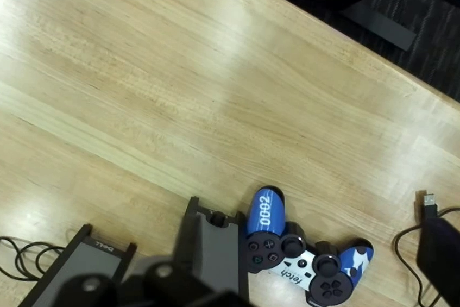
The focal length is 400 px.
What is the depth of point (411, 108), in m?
0.438
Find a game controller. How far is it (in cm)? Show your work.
Position in the image: (323, 269)
Edges: (247, 220), (357, 284)
Size in the image = sqrt((357 - 247)**2 + (284 - 220)**2) = 127 px
Physical size ~ 14.1 cm
Depth = focal length * physical size / size in the image = 400 * 14.1 / 127 = 44.4 cm
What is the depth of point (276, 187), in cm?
45.6
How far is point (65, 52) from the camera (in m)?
0.414
